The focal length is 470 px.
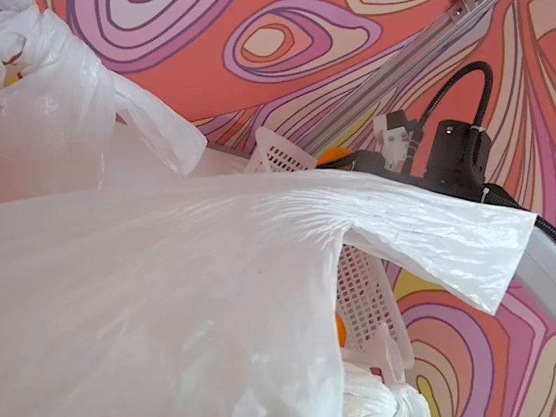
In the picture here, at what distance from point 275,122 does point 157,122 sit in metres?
0.494

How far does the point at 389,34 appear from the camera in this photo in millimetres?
823

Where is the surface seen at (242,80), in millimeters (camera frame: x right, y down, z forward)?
(-51, -184, 769)

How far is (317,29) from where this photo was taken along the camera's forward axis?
74.7 cm

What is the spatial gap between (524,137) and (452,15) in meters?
0.239

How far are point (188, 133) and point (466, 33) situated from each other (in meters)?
0.606

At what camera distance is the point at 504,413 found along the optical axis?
2.316 ft

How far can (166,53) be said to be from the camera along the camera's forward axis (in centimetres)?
66.6

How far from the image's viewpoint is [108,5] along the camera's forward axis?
1.899 ft

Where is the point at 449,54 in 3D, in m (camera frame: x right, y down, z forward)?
(0.310, -0.253, 0.848)

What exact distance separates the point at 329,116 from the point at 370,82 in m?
0.099

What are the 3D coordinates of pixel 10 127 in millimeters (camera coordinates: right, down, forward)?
(-159, -43, 303)

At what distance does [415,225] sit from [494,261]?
43 mm

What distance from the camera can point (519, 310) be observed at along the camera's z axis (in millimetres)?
713

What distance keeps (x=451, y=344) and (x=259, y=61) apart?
538 mm

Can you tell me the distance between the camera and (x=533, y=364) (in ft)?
2.265

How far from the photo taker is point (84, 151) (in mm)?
345

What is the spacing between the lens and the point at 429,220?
18.8cm
